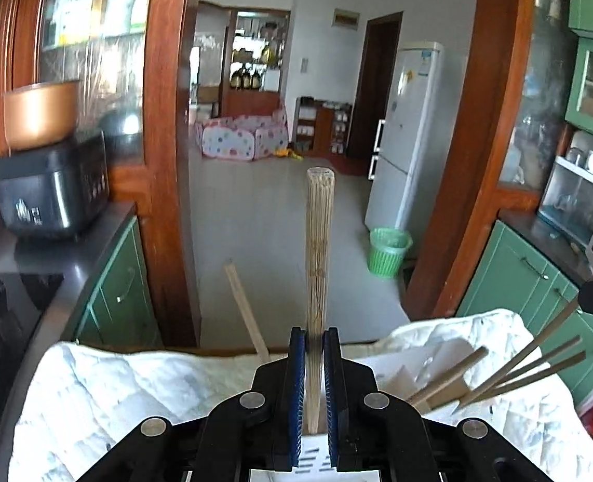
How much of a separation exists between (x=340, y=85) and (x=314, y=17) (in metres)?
1.035

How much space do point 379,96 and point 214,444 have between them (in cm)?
402.6

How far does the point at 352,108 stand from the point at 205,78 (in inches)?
86.69

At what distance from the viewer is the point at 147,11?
2.093ft

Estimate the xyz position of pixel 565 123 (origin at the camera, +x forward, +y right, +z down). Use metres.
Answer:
(0.997, 1.206, -0.558)

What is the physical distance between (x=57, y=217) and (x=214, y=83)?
14.398ft

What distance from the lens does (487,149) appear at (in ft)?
3.383

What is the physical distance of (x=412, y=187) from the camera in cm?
187.2

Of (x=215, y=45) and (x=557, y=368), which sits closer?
(x=557, y=368)

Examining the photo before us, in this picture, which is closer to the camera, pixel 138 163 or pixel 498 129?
pixel 138 163

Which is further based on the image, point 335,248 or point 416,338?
point 335,248

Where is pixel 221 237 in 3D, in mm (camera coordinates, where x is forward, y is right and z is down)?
(2208, -522, -30)

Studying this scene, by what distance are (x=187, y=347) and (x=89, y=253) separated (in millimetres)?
720

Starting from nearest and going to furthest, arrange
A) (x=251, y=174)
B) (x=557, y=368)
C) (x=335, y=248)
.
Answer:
(x=557, y=368), (x=335, y=248), (x=251, y=174)

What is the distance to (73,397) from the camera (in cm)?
29.4

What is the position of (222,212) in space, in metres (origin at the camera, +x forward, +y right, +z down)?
(2.537, -0.597, -0.235)

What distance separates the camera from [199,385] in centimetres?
35.3

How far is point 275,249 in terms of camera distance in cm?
214.5

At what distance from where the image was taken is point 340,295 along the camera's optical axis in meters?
1.791

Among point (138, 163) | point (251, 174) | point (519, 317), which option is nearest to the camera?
point (519, 317)

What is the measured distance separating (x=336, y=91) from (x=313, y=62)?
0.505 metres

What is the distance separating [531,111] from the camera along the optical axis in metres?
0.993

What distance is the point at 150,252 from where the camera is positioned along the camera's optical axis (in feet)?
3.200
